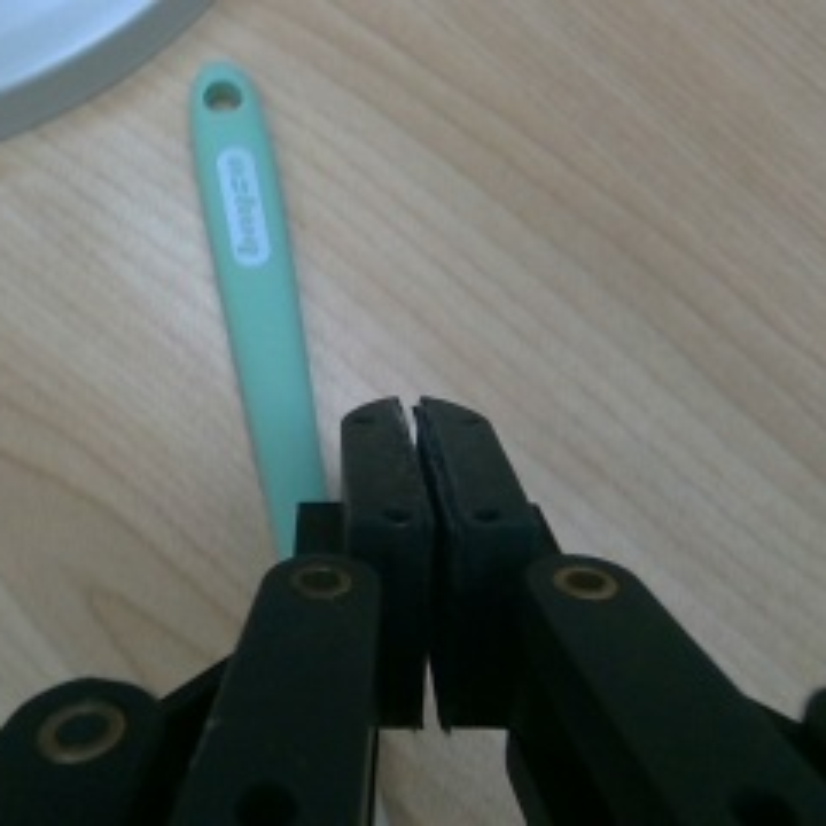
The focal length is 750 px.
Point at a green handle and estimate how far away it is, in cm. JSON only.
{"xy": [232, 160], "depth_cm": 14.4}
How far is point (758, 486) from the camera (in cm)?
14.5
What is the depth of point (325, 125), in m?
0.15
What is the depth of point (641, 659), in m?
0.06
